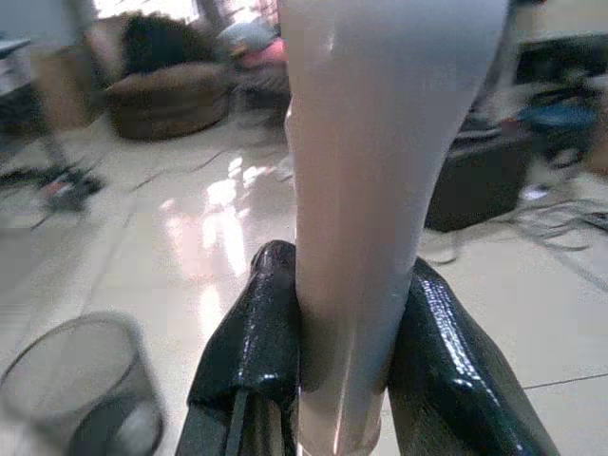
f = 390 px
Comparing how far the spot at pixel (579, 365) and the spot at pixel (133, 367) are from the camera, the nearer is the spot at pixel (133, 367).
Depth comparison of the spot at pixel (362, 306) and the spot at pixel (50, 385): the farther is the spot at pixel (50, 385).
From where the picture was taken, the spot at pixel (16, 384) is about 26.4 inches away.
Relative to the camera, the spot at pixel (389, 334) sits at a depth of 2.8 inches.
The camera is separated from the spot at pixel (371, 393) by 3.2 inches.
